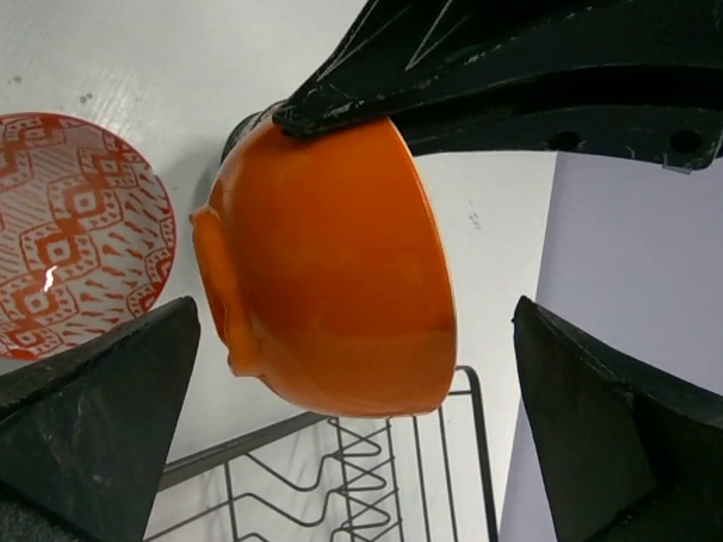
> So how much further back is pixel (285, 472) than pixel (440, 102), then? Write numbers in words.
Thirty-one centimetres
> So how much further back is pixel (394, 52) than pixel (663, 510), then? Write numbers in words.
Eight centimetres
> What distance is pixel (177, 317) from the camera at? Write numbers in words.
Fourteen centimetres
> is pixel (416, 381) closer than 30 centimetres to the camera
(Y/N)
Y
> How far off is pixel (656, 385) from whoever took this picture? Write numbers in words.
Nine centimetres
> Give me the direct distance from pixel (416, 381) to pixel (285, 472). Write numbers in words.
Thirty-four centimetres
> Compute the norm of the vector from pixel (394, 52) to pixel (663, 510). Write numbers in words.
Thirteen centimetres
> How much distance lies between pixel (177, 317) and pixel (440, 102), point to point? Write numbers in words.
Nine centimetres
